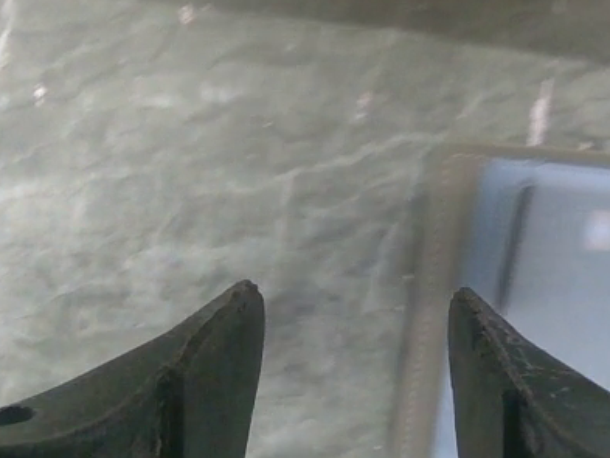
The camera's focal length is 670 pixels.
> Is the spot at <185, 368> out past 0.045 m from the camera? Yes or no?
Yes.
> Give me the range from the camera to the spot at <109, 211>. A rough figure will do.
Somewhere near 0.17 m.
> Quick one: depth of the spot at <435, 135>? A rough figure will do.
0.17 m or so.
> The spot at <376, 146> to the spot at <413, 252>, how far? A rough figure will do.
About 0.03 m.
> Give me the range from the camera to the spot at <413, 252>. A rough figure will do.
I'd say 0.18 m.
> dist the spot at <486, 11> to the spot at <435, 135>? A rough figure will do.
Best guess: 0.03 m.
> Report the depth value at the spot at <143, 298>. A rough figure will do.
I'd say 0.18 m.
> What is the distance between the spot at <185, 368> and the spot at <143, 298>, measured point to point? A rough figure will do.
It's about 0.09 m.
